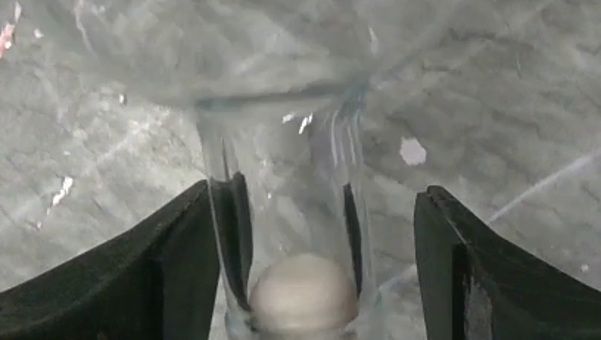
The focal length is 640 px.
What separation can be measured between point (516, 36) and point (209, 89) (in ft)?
0.274

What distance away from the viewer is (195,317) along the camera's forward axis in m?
0.124

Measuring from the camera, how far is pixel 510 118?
0.534 feet

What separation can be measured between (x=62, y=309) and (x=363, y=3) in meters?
0.112

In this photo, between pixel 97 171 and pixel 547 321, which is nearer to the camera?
pixel 547 321

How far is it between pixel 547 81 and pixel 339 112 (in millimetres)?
54

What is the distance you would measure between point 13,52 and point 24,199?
1.77 inches

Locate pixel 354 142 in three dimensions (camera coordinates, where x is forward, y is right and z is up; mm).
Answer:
(174, 15, 8)

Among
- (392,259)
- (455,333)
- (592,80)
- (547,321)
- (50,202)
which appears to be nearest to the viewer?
(547,321)

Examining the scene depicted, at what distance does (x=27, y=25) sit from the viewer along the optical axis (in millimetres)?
187

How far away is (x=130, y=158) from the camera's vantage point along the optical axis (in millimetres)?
190

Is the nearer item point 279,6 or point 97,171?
point 279,6

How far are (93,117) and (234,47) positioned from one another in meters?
0.048

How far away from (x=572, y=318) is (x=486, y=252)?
2.8 centimetres

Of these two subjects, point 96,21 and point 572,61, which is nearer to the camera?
point 572,61

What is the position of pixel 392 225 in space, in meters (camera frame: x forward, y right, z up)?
(0.177, 0.026, -0.015)

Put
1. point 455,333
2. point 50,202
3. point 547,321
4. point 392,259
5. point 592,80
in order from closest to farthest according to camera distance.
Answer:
point 547,321, point 455,333, point 592,80, point 392,259, point 50,202

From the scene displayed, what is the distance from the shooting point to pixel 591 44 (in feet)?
0.504

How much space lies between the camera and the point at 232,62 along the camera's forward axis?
6.92 inches

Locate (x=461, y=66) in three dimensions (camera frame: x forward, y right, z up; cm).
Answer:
(16.2, 4.2, 2.7)

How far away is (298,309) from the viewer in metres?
0.141

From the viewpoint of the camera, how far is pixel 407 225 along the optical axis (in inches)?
6.94

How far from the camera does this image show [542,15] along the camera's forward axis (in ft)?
0.507
